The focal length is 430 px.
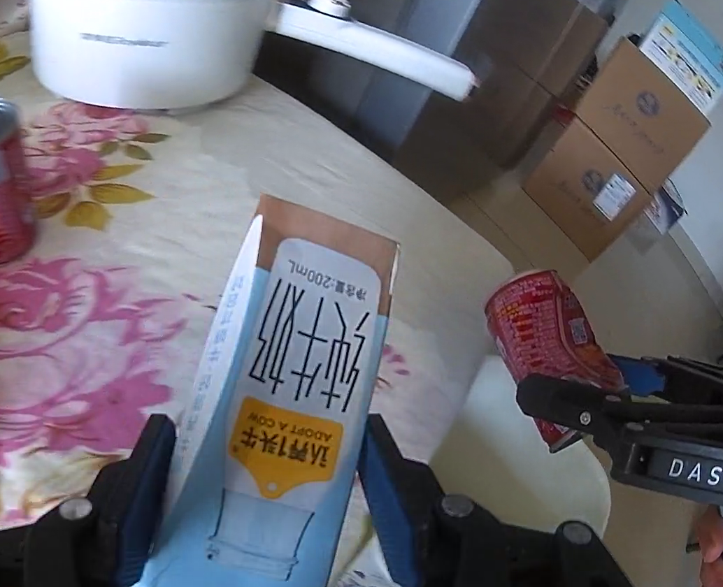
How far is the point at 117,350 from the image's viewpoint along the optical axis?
0.18 m

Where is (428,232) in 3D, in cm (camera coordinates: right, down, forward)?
(5.5, -4.9, 34.5)

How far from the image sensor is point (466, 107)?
547 millimetres

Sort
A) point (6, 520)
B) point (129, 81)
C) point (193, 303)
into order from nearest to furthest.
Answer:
point (6, 520) < point (193, 303) < point (129, 81)

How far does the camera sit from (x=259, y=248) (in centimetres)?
11.5

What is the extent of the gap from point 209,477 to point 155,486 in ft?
0.04

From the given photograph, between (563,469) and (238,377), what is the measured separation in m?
0.40

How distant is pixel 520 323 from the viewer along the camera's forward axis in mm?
191

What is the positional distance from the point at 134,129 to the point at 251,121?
0.337 ft

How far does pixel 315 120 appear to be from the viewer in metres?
0.39

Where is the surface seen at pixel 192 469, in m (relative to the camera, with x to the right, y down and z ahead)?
(-0.036, 0.039, 0.083)

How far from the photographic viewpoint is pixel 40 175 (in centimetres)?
22.2

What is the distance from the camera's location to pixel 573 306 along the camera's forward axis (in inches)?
8.11

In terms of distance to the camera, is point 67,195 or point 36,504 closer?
point 36,504

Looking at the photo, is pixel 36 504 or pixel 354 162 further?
pixel 354 162

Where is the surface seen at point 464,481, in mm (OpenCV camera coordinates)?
(131, 216, 466)

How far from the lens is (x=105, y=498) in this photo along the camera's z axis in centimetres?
6.5

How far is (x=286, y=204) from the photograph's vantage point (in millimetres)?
125

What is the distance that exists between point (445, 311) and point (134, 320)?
201 mm

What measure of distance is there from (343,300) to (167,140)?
251mm

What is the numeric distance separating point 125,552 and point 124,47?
0.31m

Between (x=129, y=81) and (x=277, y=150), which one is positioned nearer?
(x=129, y=81)

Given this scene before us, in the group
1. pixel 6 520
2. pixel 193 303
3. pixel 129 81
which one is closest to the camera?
pixel 6 520
